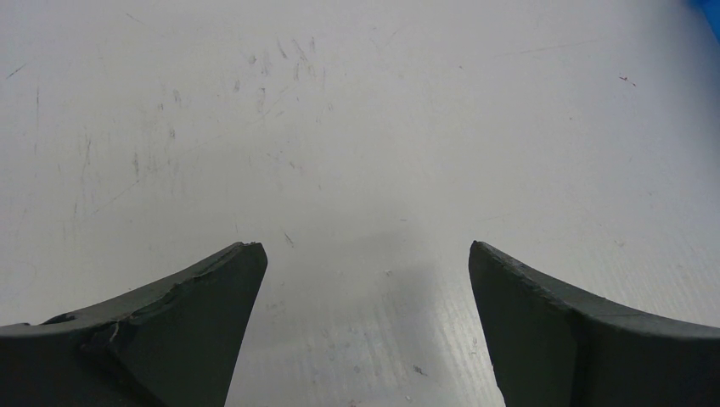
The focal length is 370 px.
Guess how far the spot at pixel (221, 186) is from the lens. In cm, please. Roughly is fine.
That's 21 centimeters.
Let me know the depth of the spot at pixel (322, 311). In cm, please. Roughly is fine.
I'd say 19 centimeters.
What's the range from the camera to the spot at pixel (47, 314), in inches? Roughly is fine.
The depth is 7 inches.
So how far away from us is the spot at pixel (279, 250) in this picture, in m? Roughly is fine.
Around 0.19 meters.
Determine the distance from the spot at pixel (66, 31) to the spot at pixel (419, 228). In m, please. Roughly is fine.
About 0.26 meters.
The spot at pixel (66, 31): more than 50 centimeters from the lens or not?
no
